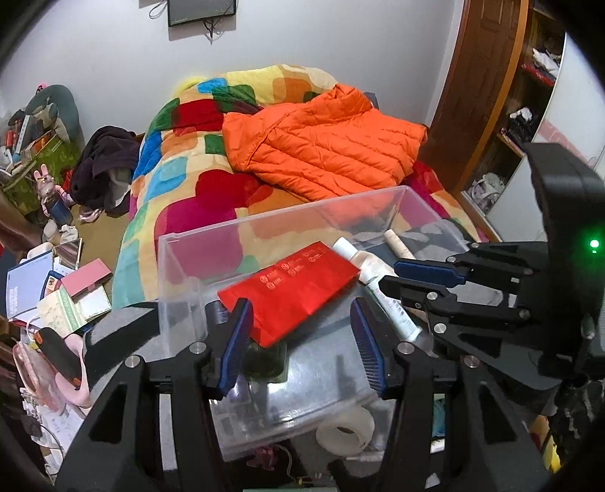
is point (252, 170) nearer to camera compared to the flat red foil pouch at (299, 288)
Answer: Nope.
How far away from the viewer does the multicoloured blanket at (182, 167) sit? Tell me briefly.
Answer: The camera is separated from the multicoloured blanket at (182, 167) by 48.3 centimetres.
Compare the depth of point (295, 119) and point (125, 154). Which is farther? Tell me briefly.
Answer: Between point (295, 119) and point (125, 154), the more distant from the lens is point (125, 154).
